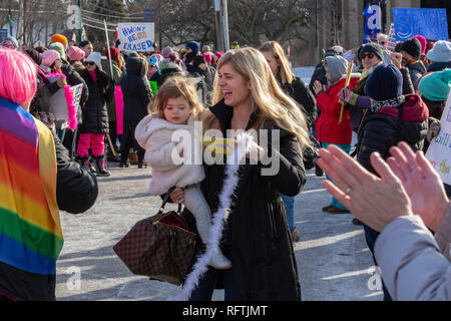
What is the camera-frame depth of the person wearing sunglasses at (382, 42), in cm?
1360.5
